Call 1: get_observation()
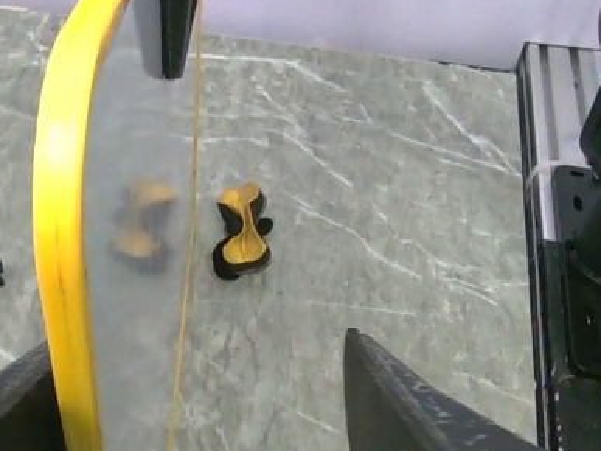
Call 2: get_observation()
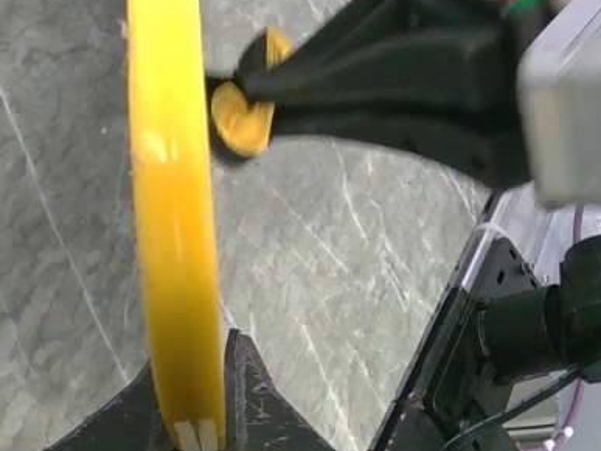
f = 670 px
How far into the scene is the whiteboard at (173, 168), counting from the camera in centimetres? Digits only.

6.4

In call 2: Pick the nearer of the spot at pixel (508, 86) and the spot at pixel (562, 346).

spot at pixel (508, 86)

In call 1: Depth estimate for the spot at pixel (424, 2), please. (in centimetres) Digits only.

69.1

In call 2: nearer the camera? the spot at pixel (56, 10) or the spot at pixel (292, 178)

spot at pixel (56, 10)

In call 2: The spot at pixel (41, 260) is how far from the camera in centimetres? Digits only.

31.2

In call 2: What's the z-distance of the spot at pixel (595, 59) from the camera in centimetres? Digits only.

14.3

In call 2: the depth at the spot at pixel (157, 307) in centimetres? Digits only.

6.7

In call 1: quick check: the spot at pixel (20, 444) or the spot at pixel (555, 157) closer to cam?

spot at pixel (20, 444)

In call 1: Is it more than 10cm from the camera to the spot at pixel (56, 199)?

no

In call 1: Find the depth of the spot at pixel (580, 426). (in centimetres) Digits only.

42.1

